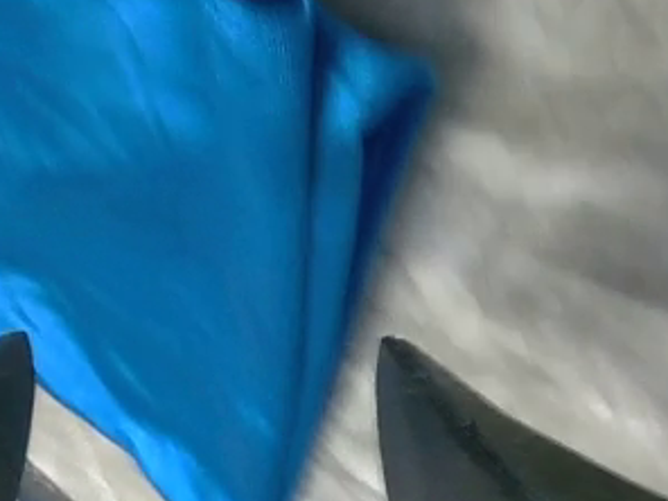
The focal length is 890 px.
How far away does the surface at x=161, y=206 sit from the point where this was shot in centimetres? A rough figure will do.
About 23 cm.
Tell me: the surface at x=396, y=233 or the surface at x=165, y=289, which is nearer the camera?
The surface at x=396, y=233.
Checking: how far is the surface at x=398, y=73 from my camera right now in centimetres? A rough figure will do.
About 14 cm.
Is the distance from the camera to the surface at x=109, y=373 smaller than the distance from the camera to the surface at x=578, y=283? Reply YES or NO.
NO.
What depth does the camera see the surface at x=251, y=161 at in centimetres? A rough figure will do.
About 16 cm.
